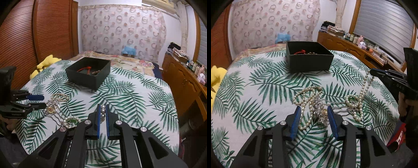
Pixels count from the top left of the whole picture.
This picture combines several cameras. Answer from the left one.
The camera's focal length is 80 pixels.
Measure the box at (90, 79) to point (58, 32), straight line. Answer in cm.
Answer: ~120.1 cm
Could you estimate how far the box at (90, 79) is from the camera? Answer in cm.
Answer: ~23.2 cm
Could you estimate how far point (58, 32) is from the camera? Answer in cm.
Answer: ~85.3 cm
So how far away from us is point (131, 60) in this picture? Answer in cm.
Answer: ~124.2 cm
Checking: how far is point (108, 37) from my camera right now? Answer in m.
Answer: ~1.806 m
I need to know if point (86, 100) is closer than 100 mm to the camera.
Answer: No
